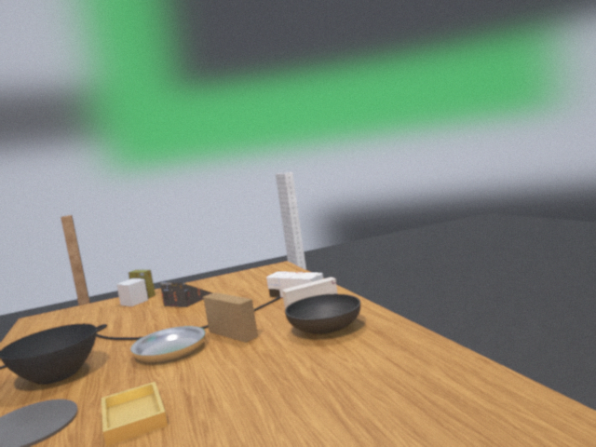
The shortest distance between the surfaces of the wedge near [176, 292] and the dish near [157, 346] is 16.1 centimetres.
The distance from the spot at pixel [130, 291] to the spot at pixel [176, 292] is 11.8 centimetres.
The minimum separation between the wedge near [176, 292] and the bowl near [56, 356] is 21.6 centimetres.
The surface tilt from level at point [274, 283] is 90 degrees.
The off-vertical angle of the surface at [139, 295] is 0 degrees.
